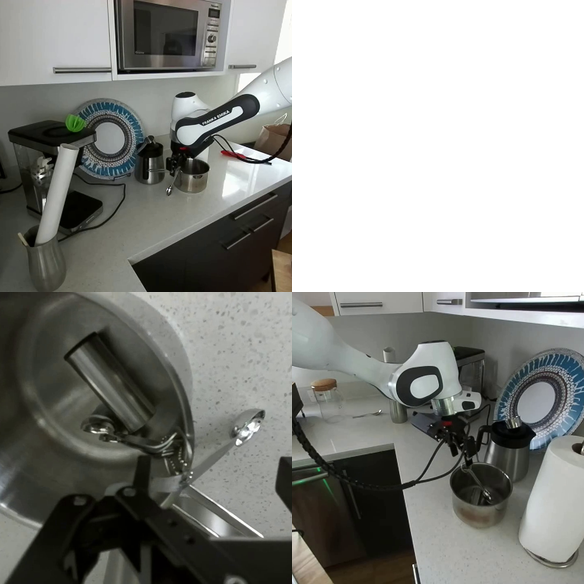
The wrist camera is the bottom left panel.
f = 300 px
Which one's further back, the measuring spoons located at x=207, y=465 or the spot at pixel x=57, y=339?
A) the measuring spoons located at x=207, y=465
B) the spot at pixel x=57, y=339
A

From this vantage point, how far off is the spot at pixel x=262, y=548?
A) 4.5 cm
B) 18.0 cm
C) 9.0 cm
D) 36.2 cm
C

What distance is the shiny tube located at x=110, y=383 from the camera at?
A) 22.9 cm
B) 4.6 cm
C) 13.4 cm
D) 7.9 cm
A

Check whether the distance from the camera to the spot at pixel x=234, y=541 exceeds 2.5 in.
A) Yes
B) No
A

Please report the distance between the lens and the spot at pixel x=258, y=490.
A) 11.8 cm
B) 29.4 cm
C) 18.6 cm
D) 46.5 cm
B

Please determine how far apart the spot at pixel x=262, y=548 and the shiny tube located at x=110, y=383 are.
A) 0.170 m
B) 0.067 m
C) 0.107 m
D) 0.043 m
A

